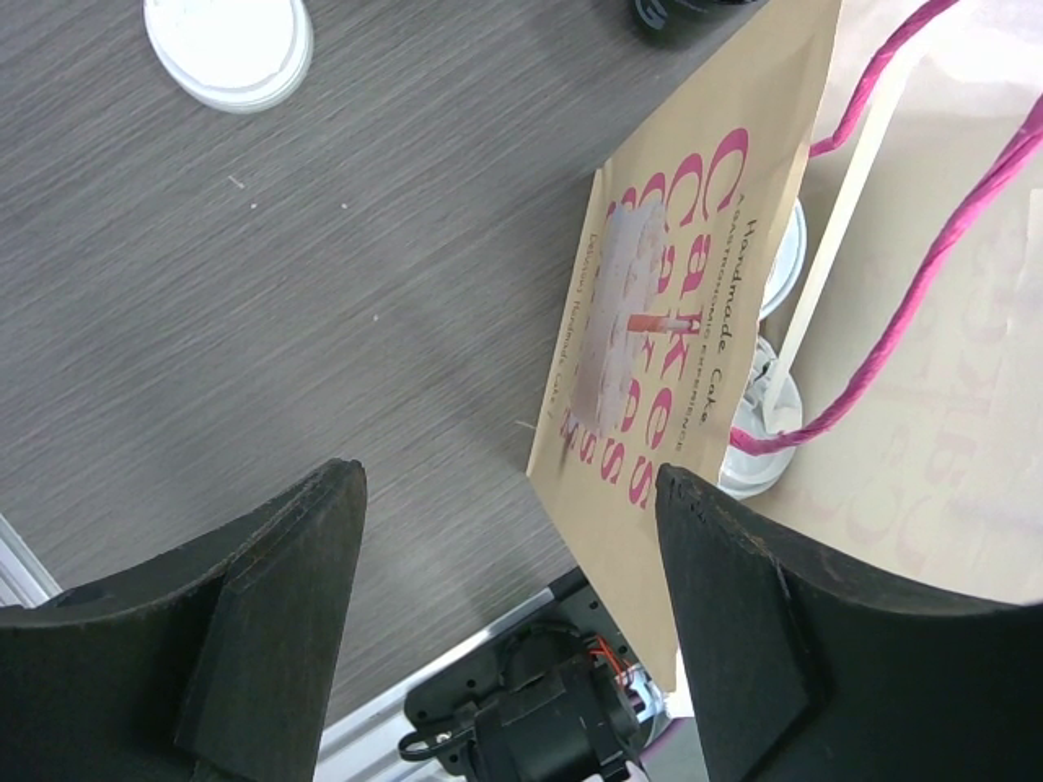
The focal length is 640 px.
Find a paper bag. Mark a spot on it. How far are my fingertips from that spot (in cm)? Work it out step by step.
Where the fingertips would meet: at (508, 473), depth ≈ 14.9 cm
Paper bag: at (693, 199), depth ≈ 23.3 cm
Forward = object depth - fingertip depth = 23.3 - 14.9 = 8.4 cm
Right of the fingertips ≈ 6.6 cm
Down from the fingertips ≈ -8.9 cm
Total distance = √(forward² + right² + down²) = √(8.4² + 6.6² + (-8.9)²) = 13.9 cm
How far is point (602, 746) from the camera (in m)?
0.300
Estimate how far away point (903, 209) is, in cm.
28.7
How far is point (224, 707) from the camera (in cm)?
7.8
